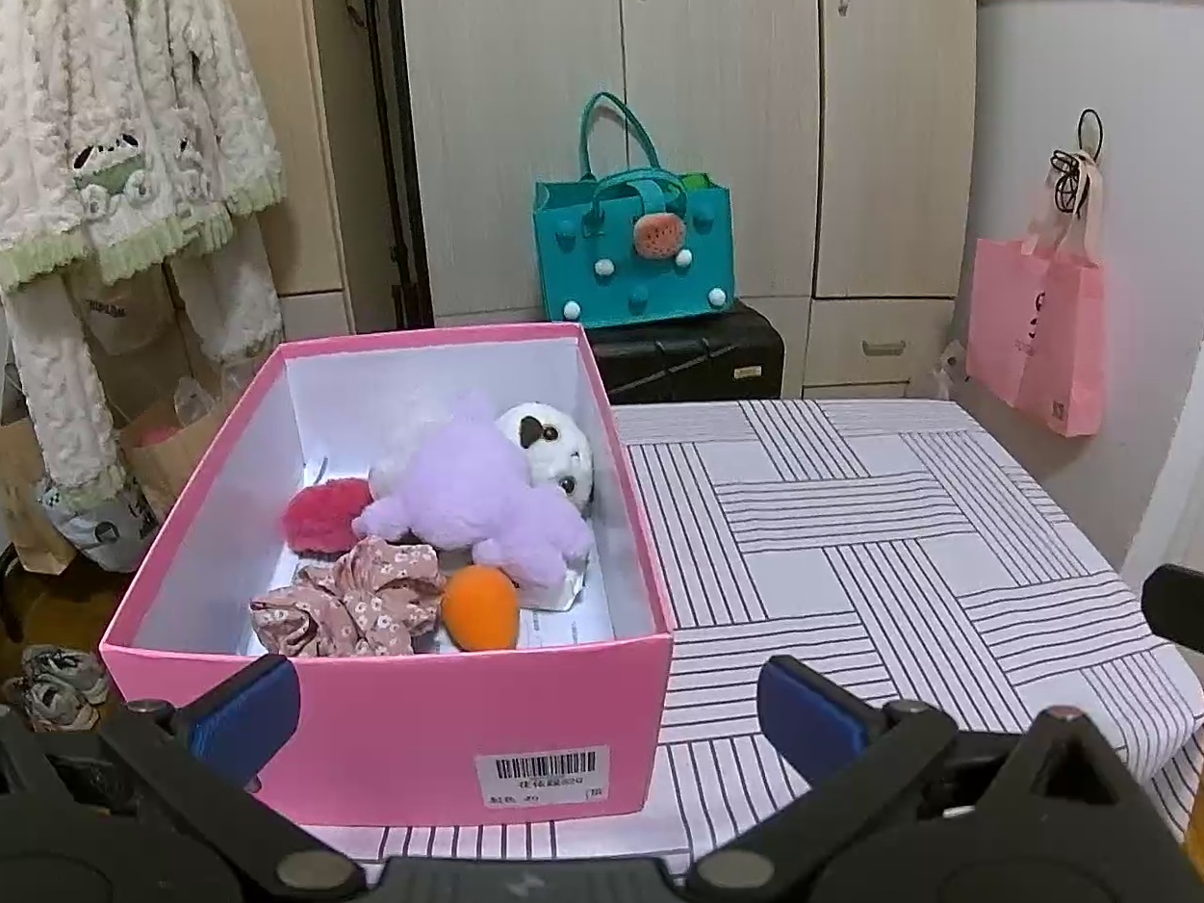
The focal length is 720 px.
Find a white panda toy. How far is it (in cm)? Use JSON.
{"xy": [558, 453], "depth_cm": 40.8}
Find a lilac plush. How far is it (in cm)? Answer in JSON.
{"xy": [462, 493], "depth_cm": 36.5}
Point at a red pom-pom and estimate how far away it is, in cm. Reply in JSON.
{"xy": [318, 519], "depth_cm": 42.0}
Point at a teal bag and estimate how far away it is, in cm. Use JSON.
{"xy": [633, 245], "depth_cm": 99.8}
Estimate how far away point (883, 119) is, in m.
1.038
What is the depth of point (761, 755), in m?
0.303
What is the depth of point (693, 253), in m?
1.008
